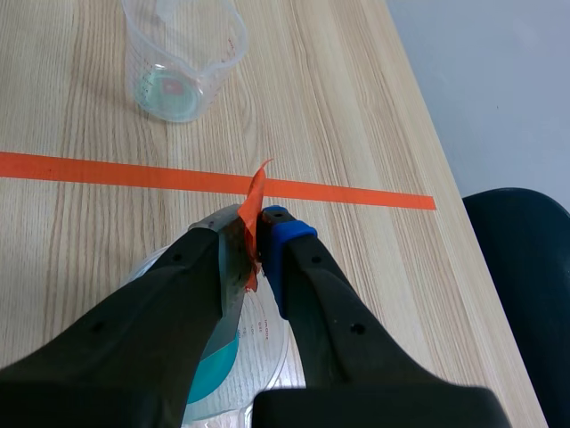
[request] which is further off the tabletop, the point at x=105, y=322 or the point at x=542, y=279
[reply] the point at x=105, y=322
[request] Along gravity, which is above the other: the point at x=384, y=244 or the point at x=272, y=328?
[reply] the point at x=272, y=328
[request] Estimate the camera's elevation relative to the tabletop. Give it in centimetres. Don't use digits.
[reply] twenty-seven centimetres
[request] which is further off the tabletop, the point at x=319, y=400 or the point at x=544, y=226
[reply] the point at x=319, y=400
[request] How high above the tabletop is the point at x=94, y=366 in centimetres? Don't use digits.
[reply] twenty centimetres
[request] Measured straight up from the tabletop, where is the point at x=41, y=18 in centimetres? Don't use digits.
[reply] zero centimetres
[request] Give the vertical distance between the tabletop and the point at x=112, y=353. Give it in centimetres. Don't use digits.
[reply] twenty centimetres
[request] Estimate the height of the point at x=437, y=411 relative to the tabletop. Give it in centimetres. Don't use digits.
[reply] twenty-four centimetres
